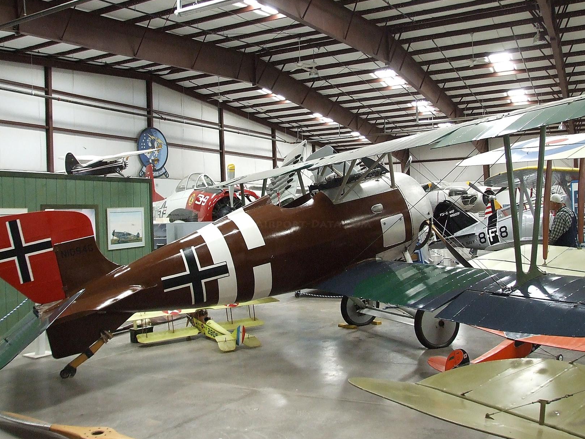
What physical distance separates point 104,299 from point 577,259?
5.24 metres

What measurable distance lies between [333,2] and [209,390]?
10153 millimetres

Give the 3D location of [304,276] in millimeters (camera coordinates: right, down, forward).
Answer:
(136, 650, 5387)

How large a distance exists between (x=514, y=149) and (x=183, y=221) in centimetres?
886

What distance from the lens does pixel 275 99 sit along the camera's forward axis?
20.5 meters

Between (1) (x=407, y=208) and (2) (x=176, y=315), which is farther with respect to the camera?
(2) (x=176, y=315)

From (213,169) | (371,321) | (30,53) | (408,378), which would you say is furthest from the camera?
(213,169)

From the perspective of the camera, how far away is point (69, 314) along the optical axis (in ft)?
13.5

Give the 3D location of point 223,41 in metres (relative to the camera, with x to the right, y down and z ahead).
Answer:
(-2.08, -5.41, 14.47)

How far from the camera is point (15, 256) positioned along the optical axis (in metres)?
4.12

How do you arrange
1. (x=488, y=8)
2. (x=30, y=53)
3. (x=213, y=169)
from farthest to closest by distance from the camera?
1. (x=213, y=169)
2. (x=30, y=53)
3. (x=488, y=8)

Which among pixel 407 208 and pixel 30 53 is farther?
pixel 30 53

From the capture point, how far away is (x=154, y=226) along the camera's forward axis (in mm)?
10317

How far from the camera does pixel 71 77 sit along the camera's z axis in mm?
16018

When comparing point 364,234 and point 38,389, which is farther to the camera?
point 364,234

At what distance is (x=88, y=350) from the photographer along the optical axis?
4798 millimetres

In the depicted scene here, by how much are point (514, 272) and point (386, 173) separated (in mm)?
2541

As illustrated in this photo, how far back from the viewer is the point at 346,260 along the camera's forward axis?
5648 mm

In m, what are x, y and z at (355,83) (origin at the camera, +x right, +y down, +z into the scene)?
(2.39, -5.10, 17.63)

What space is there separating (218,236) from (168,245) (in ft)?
1.69

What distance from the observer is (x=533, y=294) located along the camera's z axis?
3.64 m

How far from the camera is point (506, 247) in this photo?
31.5 ft

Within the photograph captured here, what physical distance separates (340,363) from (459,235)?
5.81 meters
